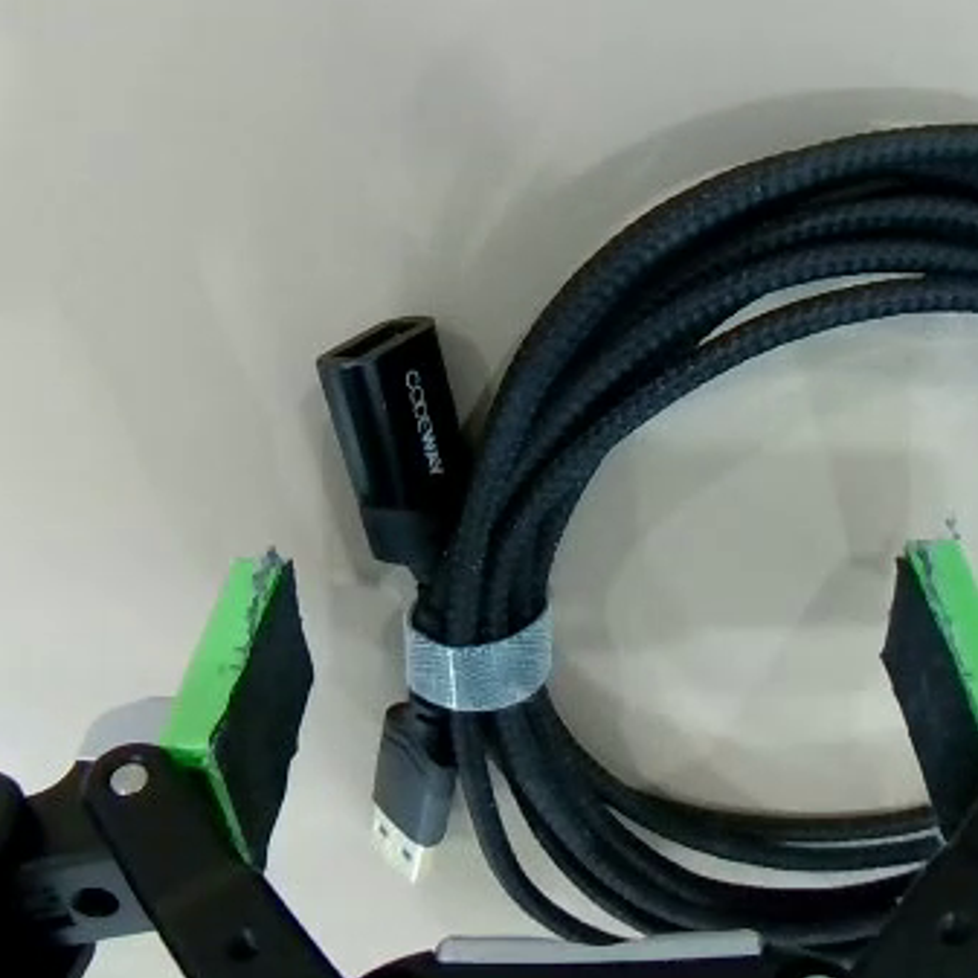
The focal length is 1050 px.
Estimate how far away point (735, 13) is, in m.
0.131
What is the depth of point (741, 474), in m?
0.151
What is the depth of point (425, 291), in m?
0.143
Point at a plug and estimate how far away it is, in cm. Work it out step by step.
Position in the image: (384, 378)
Edges: (347, 467), (459, 436)
Apparent size = sqrt((459 - 347)**2 + (467 - 436)**2) = 116 px
Real size ~ 1.5 cm
Depth = focal length * real size / apparent size = 1050 * 1.5 / 116 = 13.6 cm
